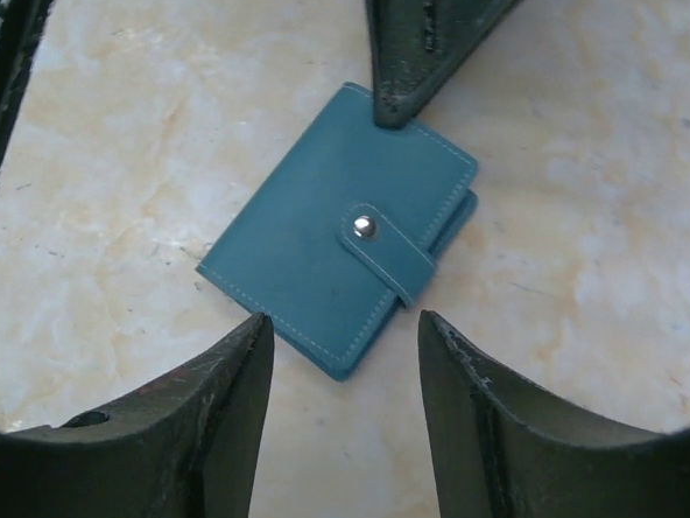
Please tell me the depth of the spot at (434, 403) as seen from the camera.
A: 8 inches
B: 5 inches

B

How far apart, point to point, are the spot at (641, 149) and the spot at (152, 64)?
A: 9 inches
B: 19 inches

A

Estimate how far from the lens the spot at (614, 331) is.
A: 9 inches
B: 13 inches
C: 19 inches
D: 6 inches

A

